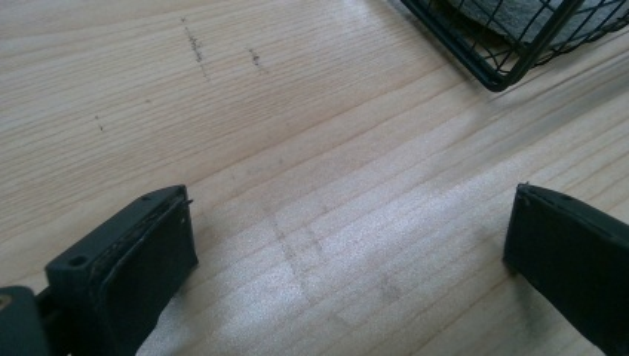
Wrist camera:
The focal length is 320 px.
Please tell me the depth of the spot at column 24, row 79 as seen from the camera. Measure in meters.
0.13 m.
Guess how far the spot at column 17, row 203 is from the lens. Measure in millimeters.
108 mm.
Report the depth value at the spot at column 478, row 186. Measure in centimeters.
11 cm.
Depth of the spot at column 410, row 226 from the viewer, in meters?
0.10 m.
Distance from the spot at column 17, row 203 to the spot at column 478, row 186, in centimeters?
16 cm.
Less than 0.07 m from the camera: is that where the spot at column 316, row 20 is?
Nope.
